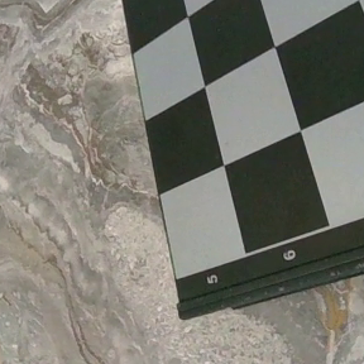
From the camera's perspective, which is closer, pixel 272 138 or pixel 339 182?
pixel 339 182

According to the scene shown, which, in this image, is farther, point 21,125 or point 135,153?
point 21,125

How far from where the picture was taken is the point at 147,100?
0.831 ft

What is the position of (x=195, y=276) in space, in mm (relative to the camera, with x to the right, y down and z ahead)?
(6, 41, 223)

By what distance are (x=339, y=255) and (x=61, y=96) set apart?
0.258 metres

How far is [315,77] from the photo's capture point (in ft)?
0.628

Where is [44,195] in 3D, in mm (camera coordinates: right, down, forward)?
(-98, 9, 371)

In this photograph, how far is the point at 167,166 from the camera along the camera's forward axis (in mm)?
240

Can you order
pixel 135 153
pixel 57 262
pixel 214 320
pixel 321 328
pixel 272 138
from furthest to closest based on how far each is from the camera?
1. pixel 57 262
2. pixel 135 153
3. pixel 214 320
4. pixel 321 328
5. pixel 272 138

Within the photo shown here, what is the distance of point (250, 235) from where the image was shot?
20.5 centimetres

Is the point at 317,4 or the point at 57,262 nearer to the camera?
the point at 317,4

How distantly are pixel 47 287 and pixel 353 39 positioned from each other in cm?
26.9

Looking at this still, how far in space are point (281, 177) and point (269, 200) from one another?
0.034ft

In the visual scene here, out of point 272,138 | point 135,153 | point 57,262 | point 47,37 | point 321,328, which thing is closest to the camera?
point 272,138

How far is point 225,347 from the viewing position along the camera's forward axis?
258 millimetres

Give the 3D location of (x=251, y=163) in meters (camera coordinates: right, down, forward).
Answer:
(0.030, -0.008, 0.208)

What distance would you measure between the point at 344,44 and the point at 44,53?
271mm

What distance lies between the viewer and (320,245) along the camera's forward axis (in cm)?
18.5

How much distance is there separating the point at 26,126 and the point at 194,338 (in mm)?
218

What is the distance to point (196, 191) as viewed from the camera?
0.226 metres

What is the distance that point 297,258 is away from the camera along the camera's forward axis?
7.50 inches

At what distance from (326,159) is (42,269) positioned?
24.5 centimetres

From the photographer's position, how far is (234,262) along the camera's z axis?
0.210 metres
